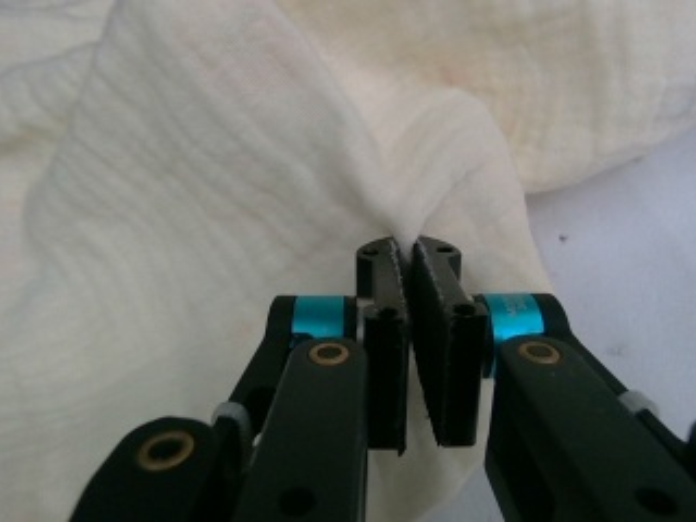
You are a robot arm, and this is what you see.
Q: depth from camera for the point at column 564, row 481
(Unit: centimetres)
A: 5.1 centimetres
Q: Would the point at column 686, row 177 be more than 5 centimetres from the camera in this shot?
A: yes
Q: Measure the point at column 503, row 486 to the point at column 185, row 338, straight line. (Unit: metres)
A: 0.075 metres
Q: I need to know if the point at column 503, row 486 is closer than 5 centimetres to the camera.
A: no
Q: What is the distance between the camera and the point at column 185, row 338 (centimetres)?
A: 11.1 centimetres
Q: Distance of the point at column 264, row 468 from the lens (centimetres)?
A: 5.0 centimetres
